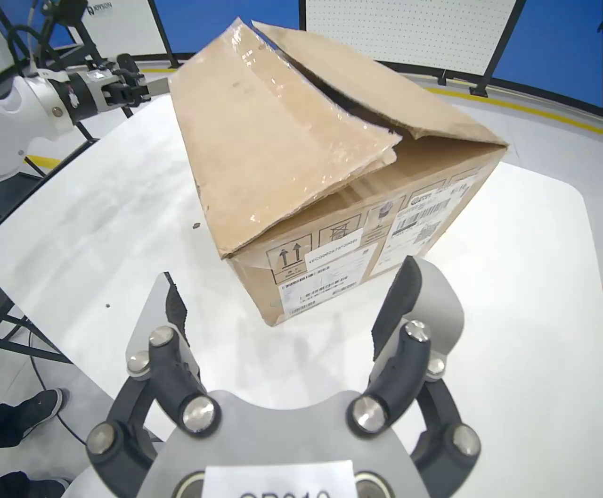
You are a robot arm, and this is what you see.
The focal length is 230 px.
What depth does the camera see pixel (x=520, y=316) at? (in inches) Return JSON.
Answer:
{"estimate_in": 10.2}
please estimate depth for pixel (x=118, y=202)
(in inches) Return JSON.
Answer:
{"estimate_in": 16.4}
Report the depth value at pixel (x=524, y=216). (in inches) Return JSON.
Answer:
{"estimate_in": 13.0}
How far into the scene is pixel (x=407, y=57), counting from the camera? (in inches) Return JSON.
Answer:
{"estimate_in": 67.8}
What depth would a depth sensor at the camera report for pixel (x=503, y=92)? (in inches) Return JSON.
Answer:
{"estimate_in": 65.0}
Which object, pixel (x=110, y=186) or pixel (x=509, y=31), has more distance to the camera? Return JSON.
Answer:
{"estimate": "pixel (x=509, y=31)"}
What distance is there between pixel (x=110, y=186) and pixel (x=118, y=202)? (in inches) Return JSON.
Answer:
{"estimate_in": 2.3}
